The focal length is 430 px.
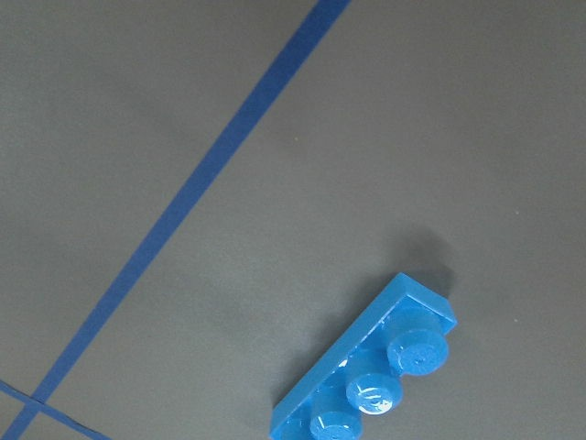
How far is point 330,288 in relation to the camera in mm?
222

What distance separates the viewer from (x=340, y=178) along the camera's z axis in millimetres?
194

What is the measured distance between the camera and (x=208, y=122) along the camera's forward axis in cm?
18.7

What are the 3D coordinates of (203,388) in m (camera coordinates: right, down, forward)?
(-0.055, 0.102, 0.262)

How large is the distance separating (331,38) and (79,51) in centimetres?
10.5

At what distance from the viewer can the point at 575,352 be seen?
229mm

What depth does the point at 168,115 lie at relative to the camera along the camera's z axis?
0.19 meters

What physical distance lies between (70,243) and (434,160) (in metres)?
0.18

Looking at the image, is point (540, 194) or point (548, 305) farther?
point (548, 305)

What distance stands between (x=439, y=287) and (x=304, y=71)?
0.12m

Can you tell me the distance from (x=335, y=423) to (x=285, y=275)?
0.252 feet

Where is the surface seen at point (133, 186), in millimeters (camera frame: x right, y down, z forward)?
(-76, -17, 203)

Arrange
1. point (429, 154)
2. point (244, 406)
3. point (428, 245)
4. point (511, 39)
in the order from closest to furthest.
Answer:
point (511, 39) < point (429, 154) < point (428, 245) < point (244, 406)

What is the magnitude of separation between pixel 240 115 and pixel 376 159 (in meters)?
0.06

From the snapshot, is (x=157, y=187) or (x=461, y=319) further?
(x=461, y=319)

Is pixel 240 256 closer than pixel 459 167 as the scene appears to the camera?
No

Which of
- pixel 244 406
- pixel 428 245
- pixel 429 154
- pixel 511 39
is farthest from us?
pixel 244 406

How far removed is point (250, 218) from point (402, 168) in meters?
0.07

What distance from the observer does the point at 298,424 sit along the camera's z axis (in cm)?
23.9

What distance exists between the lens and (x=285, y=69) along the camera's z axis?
0.572ft

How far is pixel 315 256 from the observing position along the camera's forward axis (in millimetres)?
214

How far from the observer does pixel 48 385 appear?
27.0 cm

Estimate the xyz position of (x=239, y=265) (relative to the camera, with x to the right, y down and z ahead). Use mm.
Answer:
(-28, 22, 219)
